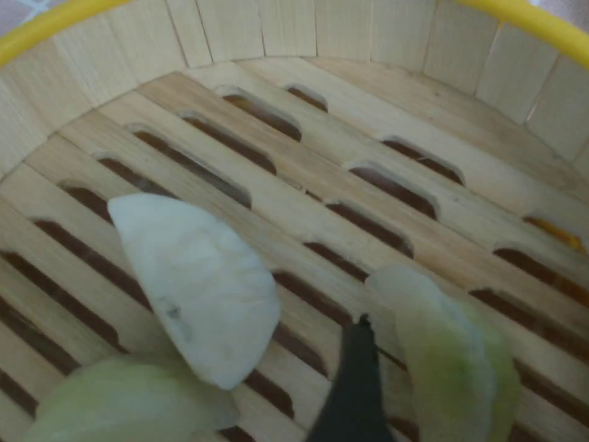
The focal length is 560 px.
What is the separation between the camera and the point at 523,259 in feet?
0.618

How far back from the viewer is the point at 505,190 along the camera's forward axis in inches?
7.72

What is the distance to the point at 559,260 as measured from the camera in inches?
7.22

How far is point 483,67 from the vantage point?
0.674ft

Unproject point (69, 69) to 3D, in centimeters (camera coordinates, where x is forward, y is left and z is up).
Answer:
(20.6, 8.4, 5.6)

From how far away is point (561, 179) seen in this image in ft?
0.644

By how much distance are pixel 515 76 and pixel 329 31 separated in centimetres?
7.1

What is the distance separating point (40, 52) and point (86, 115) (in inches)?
1.20

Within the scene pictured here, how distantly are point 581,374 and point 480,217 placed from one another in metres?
0.057

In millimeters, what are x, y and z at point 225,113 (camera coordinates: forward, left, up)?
(219, 27, 42)

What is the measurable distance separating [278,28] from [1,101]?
0.350ft

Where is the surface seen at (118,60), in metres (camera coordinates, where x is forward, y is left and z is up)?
(0.215, 0.068, 0.062)

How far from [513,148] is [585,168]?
0.078 ft

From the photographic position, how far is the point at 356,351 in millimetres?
101

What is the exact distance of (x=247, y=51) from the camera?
23.0 centimetres

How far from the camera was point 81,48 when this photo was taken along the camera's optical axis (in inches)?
8.04

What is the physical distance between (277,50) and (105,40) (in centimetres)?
6.7

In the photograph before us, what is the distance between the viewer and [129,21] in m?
0.208
